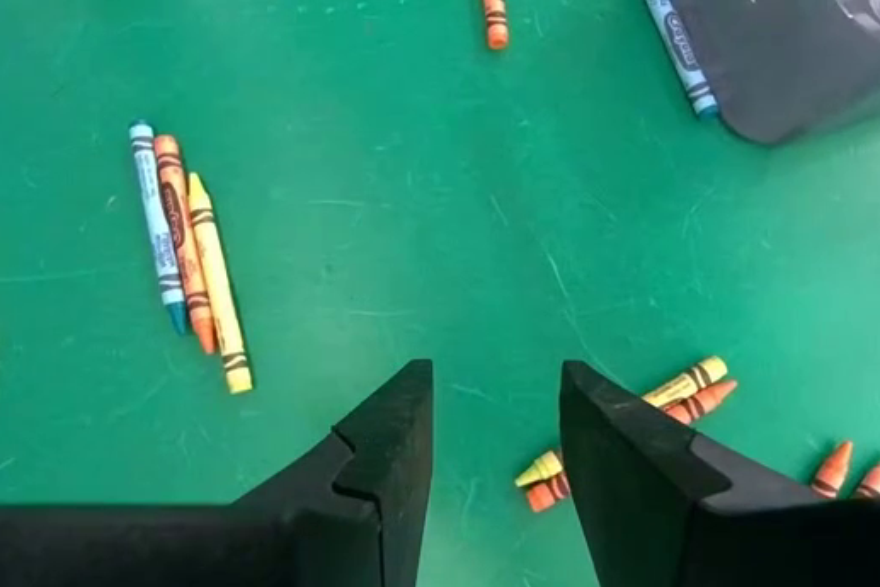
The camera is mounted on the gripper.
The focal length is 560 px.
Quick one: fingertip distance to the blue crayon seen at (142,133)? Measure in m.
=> 0.202 m
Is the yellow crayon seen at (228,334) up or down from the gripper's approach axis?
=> down
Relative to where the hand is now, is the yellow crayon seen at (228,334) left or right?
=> left
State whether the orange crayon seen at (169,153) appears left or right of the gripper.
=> left
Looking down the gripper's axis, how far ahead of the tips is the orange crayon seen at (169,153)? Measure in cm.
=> 13.7 cm
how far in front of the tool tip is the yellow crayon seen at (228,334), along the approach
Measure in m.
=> 0.100 m
